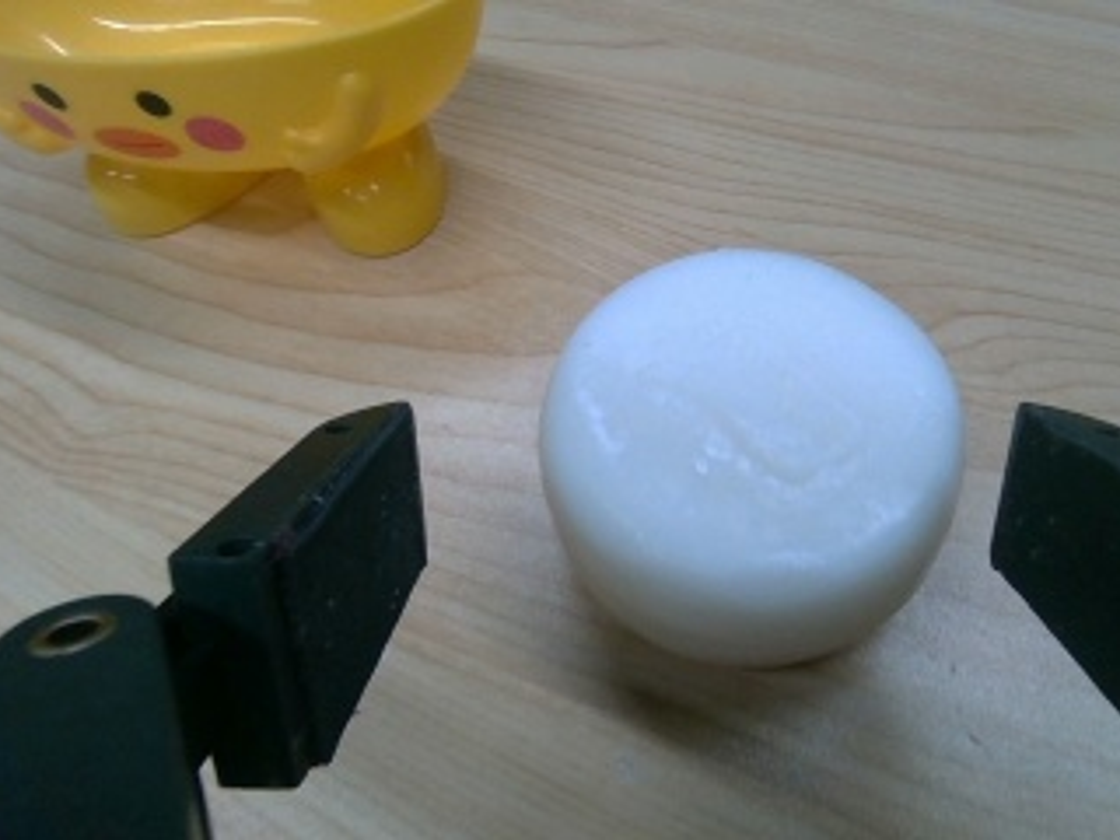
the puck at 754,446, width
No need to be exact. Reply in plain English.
The puck at 754,446: about 6 centimeters.

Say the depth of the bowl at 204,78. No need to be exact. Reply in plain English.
It's about 13 centimeters away.

